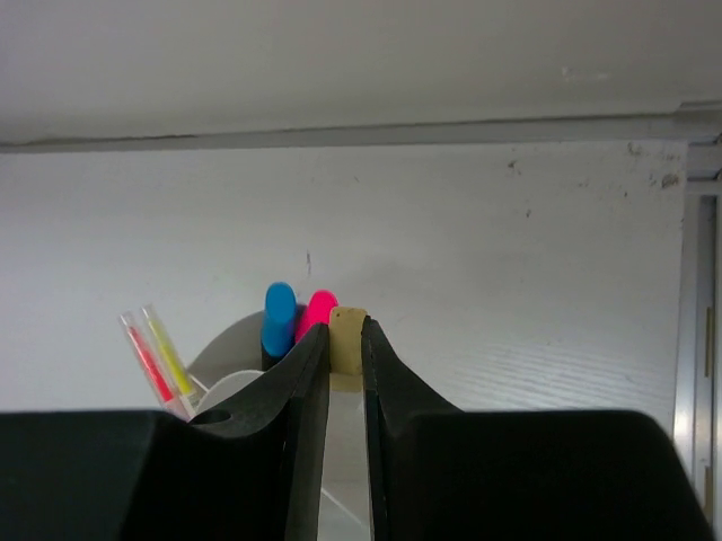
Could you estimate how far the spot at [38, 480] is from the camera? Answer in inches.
roughly 1.2 inches
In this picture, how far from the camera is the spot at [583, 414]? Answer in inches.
roughly 1.3 inches
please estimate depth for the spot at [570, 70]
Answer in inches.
roughly 12.2 inches
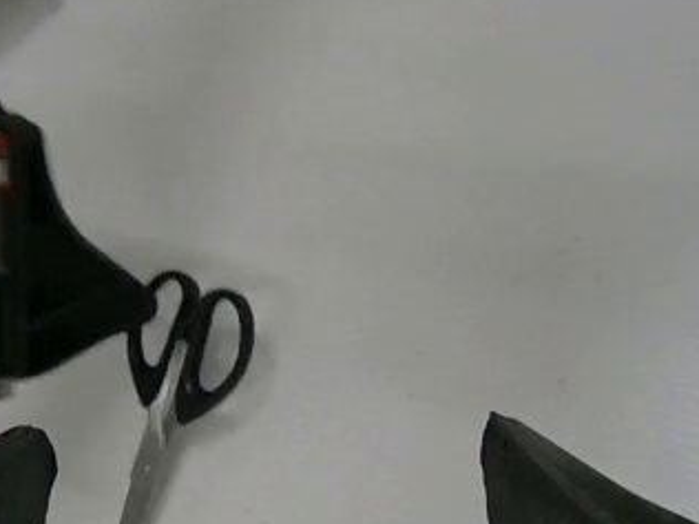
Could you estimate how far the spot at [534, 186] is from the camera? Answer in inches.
roughly 14.7 inches
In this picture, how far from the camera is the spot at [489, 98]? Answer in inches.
roughly 15.6 inches
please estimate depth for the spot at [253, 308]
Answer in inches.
roughly 15.9 inches
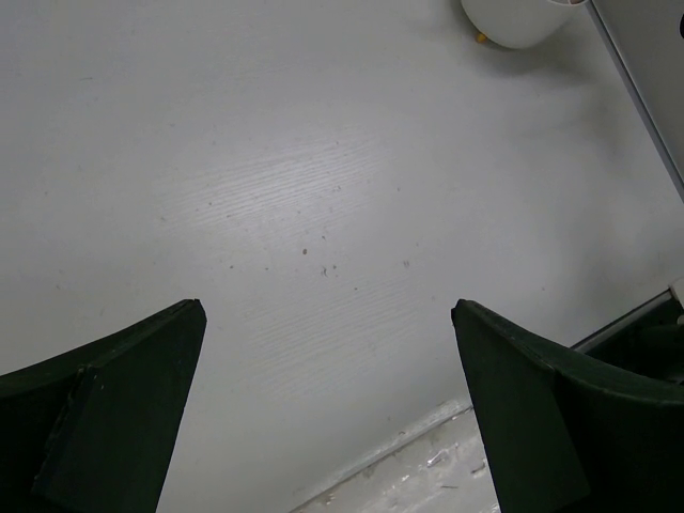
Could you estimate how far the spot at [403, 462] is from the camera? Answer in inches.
roughly 15.4 inches
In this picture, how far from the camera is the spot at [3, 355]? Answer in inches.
roughly 12.3 inches
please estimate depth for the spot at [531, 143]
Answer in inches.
roughly 21.0 inches
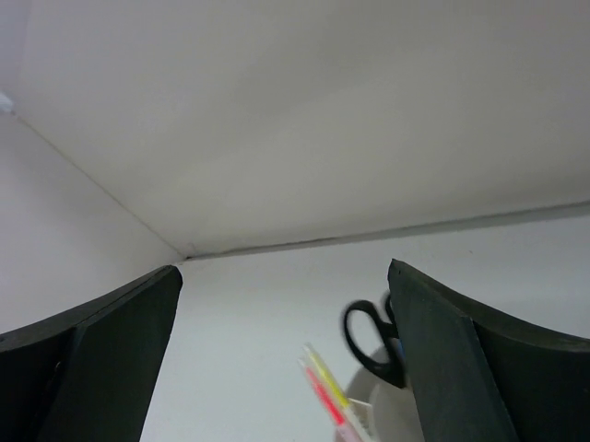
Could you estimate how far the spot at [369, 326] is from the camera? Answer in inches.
roughly 17.0 inches
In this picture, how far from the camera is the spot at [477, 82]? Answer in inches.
roughly 13.5 inches
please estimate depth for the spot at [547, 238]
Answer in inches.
roughly 14.5 inches
